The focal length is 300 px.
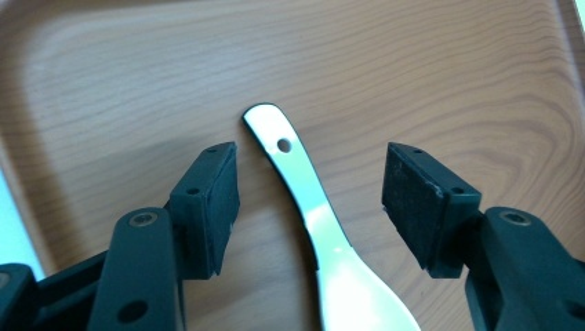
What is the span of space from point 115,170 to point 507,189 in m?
0.226

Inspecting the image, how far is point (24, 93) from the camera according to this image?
0.089m

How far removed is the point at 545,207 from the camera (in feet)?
0.718

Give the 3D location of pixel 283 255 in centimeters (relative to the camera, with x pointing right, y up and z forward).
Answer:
(-0.4, -3.7, 12.4)

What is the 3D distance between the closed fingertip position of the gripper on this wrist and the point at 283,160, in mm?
12

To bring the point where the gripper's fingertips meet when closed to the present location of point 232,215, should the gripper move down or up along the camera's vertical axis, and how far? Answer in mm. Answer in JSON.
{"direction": "down", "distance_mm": 21}

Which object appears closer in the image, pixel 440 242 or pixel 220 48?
pixel 440 242

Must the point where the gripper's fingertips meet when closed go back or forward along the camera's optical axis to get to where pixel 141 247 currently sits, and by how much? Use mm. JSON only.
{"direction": "back", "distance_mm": 48}

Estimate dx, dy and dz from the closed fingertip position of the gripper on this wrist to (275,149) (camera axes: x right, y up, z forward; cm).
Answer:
(-1.1, 0.2, 0.9)

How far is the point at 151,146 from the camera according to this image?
10.5cm

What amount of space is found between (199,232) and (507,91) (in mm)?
230

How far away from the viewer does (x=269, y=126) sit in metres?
0.118

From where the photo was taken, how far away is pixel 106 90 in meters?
0.100

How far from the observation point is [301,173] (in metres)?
0.113

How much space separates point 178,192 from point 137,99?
5.2 centimetres

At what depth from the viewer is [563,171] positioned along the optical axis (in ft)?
0.771

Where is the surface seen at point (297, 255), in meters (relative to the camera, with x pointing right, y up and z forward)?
(0.002, -0.038, 0.126)

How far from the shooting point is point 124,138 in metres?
0.101

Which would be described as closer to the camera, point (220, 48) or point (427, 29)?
point (220, 48)

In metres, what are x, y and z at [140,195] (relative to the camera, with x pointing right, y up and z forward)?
(-0.052, -0.010, 0.102)

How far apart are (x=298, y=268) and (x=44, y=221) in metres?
0.089

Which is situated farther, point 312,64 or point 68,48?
point 312,64

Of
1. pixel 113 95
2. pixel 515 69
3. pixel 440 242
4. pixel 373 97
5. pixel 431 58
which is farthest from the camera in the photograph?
pixel 515 69

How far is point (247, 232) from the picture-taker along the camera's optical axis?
0.386 feet

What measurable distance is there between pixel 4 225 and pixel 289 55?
11.6 centimetres

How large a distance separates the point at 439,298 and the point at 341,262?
0.289 feet

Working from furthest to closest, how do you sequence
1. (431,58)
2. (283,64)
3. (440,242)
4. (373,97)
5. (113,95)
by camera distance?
(431,58), (373,97), (283,64), (113,95), (440,242)
